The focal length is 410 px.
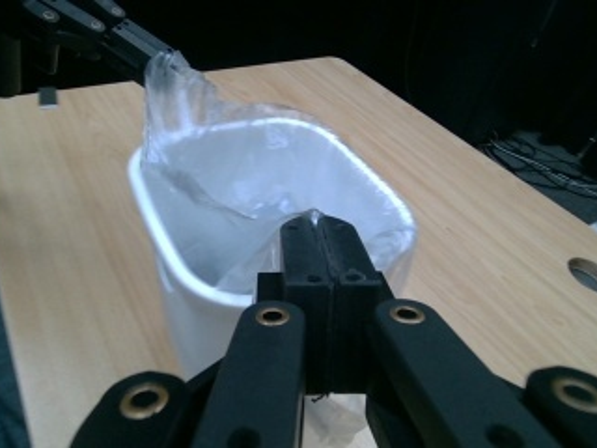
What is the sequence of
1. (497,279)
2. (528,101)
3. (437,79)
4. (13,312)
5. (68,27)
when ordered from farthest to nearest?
(528,101), (437,79), (497,279), (13,312), (68,27)

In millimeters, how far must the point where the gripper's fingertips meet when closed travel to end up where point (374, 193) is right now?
107

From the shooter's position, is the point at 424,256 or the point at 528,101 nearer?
the point at 424,256

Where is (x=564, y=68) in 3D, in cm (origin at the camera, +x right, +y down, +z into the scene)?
(122.4, -71.9, 191.0)

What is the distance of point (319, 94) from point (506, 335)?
0.44m

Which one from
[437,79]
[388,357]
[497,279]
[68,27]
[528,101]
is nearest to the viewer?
[388,357]

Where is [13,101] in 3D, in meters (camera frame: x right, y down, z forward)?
(-0.356, -0.153, 0.489)

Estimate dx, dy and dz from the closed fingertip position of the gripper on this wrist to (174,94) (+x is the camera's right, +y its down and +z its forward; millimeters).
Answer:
(-72, -77, 106)

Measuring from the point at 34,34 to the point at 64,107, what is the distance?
0.34 metres

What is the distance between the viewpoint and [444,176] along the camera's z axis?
0.54 m

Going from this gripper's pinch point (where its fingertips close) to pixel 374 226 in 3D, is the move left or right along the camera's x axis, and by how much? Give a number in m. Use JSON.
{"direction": "right", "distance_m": 0.034}

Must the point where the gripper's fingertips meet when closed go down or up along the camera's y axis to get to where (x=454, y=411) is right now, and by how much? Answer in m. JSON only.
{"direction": "down", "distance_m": 0.017}

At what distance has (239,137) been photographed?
239mm

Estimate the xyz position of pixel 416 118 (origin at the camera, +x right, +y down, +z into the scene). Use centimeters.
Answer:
(18.5, -16.5, 64.2)

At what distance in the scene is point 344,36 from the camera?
148.9cm

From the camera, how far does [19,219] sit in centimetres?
36.0

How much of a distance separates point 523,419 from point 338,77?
710 mm

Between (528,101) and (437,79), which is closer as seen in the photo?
(437,79)

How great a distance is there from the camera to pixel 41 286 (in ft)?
1.03

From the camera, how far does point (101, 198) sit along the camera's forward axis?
39.6 cm

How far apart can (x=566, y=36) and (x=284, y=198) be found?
193.5 cm

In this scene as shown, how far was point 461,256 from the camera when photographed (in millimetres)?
431

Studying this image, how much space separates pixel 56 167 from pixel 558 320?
0.53 meters

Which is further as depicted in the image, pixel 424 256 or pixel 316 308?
pixel 424 256

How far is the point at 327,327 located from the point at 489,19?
1704 mm

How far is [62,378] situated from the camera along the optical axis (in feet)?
0.89

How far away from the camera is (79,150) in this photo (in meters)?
0.44
